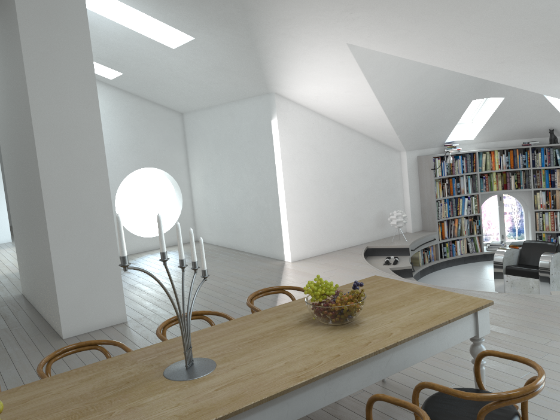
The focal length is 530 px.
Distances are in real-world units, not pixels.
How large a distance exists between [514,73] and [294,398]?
4412 mm

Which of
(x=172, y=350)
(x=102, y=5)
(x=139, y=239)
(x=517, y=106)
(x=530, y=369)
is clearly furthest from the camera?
(x=139, y=239)

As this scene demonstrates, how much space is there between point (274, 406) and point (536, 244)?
674 cm

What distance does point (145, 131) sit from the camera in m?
10.3

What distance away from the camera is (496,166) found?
31.5ft

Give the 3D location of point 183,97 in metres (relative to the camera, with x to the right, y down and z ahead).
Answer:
(-1.73, -2.01, 9.46)

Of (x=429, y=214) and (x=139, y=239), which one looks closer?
(x=429, y=214)

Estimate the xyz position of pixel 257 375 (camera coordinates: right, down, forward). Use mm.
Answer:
(-106, 785, 2552)

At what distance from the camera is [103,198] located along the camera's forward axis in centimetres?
593

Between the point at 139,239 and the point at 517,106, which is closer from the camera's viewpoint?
the point at 517,106

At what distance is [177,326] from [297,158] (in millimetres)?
3475

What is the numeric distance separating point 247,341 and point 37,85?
3962 mm

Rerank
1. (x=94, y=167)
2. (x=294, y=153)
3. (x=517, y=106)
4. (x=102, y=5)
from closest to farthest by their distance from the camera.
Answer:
(x=94, y=167)
(x=102, y=5)
(x=294, y=153)
(x=517, y=106)

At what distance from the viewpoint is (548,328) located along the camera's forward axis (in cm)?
474

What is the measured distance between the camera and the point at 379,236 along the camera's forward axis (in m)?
9.30

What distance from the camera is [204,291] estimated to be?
7.09m

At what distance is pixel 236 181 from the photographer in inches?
365

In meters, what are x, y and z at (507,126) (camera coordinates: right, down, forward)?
(4.05, -1.49, 9.36)

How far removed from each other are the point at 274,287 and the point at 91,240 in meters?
2.60

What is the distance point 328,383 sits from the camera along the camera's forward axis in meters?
2.58

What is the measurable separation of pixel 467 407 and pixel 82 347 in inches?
92.3

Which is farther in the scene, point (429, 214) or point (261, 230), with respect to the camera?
point (429, 214)

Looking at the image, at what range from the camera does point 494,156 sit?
9589mm
